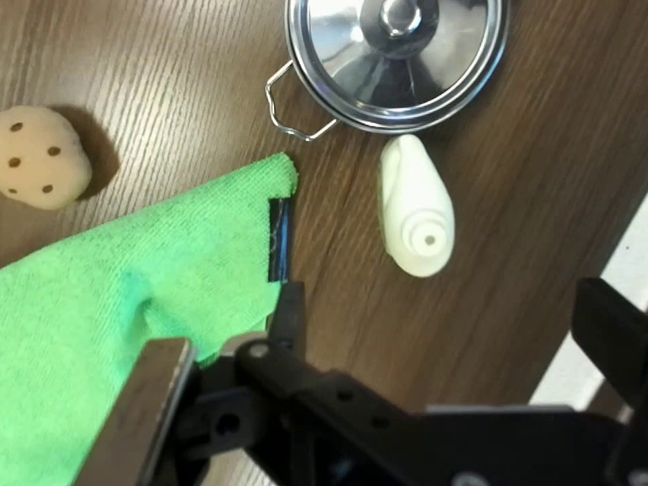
[request] Along the viewing direction, how far away is the bottle at [418, 203], in mm? Answer in JSON.
[reply] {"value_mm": 218}
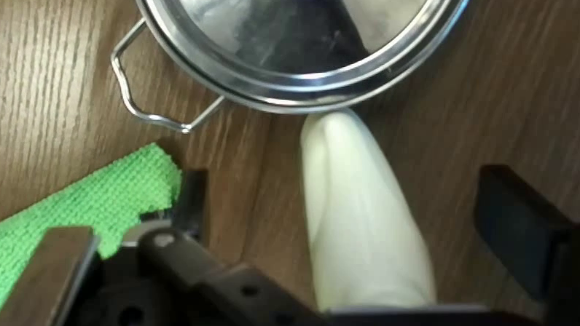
[request] Along the viewing direction, how far away is the pale bottle at [364, 221], in mm? Answer in JSON.
[reply] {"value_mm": 144}
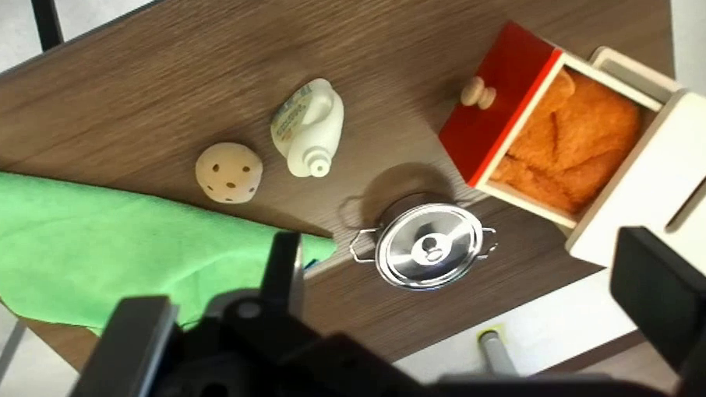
[request] Along the viewing direction, how far away is the green cloth at [99, 240], in mm? Answer in JSON.
[reply] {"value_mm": 478}
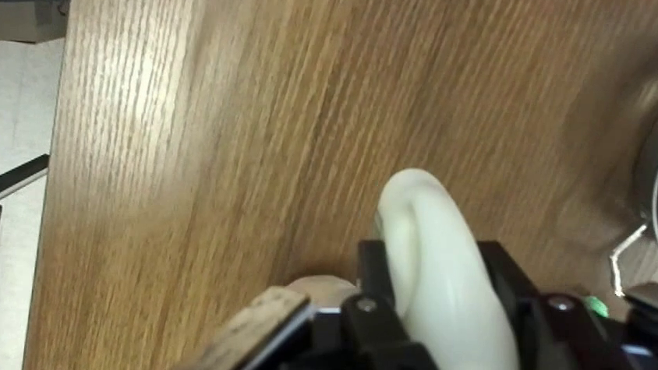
[request] Along the viewing direction, how far away is the spot at pixel [534, 223], in mm? Answer in JSON.
[reply] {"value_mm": 259}
